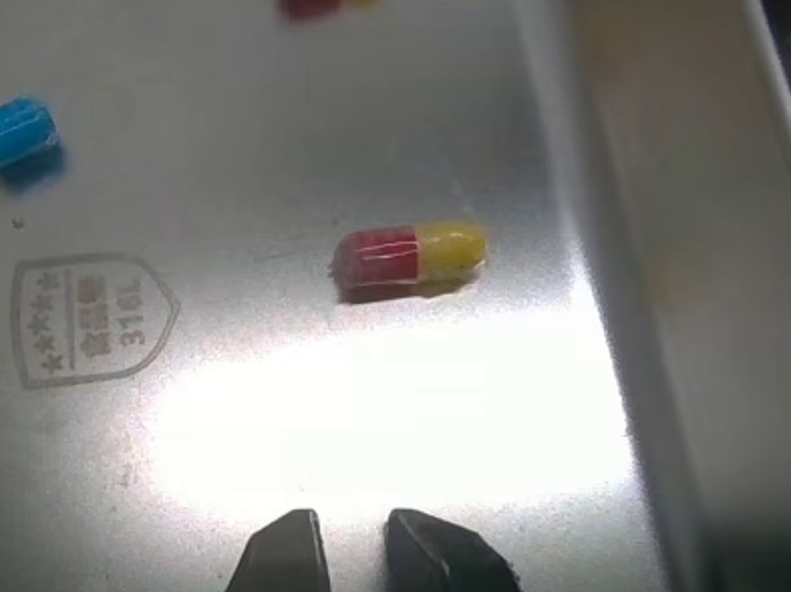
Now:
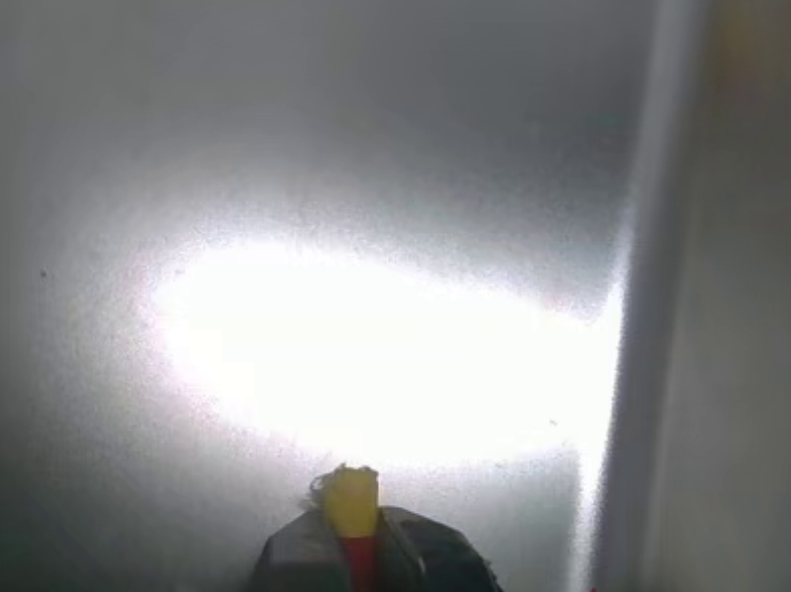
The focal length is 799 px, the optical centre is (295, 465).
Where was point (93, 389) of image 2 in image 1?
out of view
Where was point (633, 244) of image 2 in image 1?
out of view
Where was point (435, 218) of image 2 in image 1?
out of view
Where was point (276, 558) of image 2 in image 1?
on the gripper
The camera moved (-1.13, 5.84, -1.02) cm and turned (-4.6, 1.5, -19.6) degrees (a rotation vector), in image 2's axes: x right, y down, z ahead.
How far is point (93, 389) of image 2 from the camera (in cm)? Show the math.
In image 1: out of view, so can't triangulate
Estimated depth ≈ 10.9 cm
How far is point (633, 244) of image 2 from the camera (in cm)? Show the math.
In image 1: out of view, so can't triangulate
Estimated depth ≈ 11.3 cm
